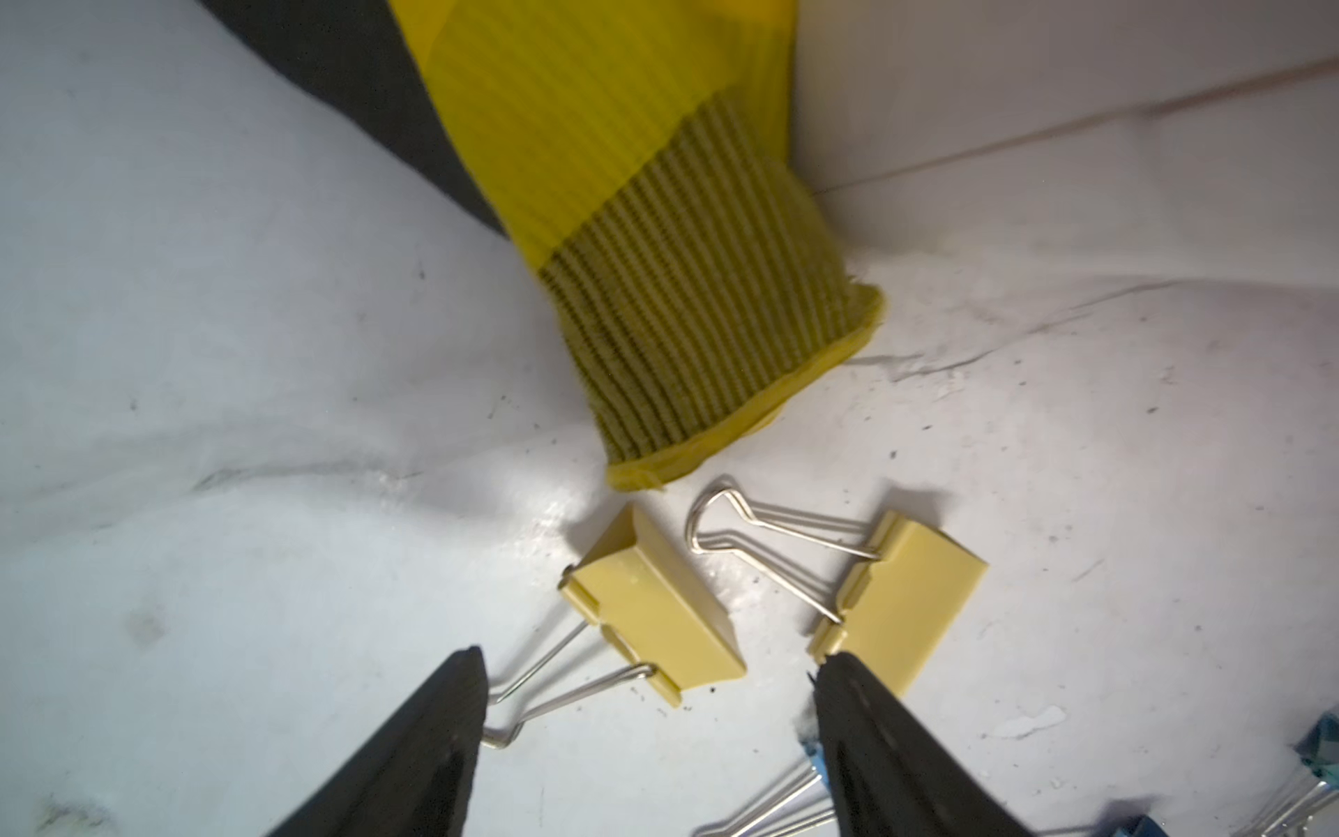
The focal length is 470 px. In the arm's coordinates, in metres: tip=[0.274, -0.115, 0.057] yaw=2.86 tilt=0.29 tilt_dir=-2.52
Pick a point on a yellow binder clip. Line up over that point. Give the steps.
Yellow binder clip: at (655, 617)
Going straight down, the gripper lands at: (641, 598)
Error right in the picture ≈ 0.004 m
Error up in the picture ≈ -0.006 m
Picture right, in the arm's axes = (cos(yaw), sin(yaw)) = (cos(2.86), sin(2.86)) = (-0.961, 0.278)
Picture up, in the arm's axes = (-sin(yaw), cos(yaw)) = (-0.278, -0.961)
Move = error right × picture right + error up × picture up = 0.004 × (-0.961, 0.278) + (-0.006) × (-0.278, -0.961) = (-0.002, 0.007) m
Target = tip + move = (0.274, -0.115) + (-0.002, 0.007) = (0.272, -0.108) m
Distance to move = √((-0.002)² + 0.007²) = 0.007 m
Lined up already (within 0.02 m)? 0.007 < 0.02, so yes
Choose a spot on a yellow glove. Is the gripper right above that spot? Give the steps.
Yellow glove: at (651, 216)
Going straight down, the gripper lands at: (641, 598)
Error right in the picture ≈ 0.000 m
Error up in the picture ≈ 0.083 m
Picture right, in the arm's axes = (cos(yaw), sin(yaw)) = (cos(2.86), sin(2.86)) = (-0.961, 0.278)
Picture up, in the arm's axes = (-sin(yaw), cos(yaw)) = (-0.278, -0.961)
Move = error right × picture right + error up × picture up = 0.000 × (-0.961, 0.278) + 0.083 × (-0.278, -0.961) = (-0.023, -0.080) m
Target = tip + move = (0.274, -0.115) + (-0.023, -0.080) = (0.251, -0.195) m
Distance to move = √((-0.023)² + (-0.080)²) = 0.083 m
Lined up (within 0.02 m)? 0.083 ≥ 0.02, so no
